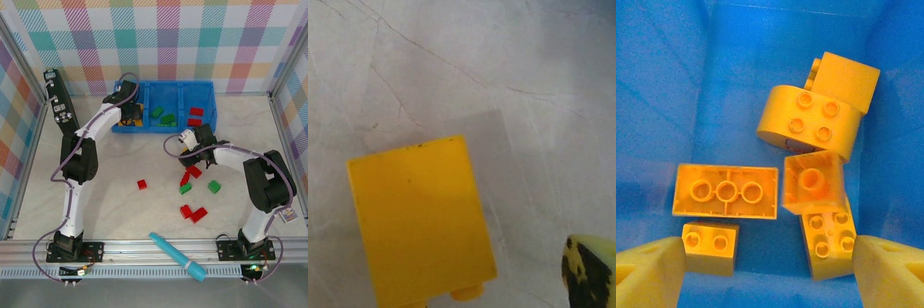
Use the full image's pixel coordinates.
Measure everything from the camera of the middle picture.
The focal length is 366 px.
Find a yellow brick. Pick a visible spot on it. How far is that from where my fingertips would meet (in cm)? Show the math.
Where the fingertips would meet: at (423, 254), depth ~ 9.3 cm
Yellow brick: at (420, 223), depth ~ 9.2 cm
Ahead = object depth - fingertip depth = 9.2 - 9.3 = -0.1 cm
Right of the fingertips ~ -0.1 cm
Down from the fingertips ~ -0.8 cm
Straight-line distance = sqrt(ahead**2 + right**2 + down**2) = sqrt((-0.1)**2 + (-0.1)**2 + (-0.8)**2) = 0.8 cm
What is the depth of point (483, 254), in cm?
9.3
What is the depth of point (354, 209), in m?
0.12
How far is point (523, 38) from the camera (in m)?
0.14
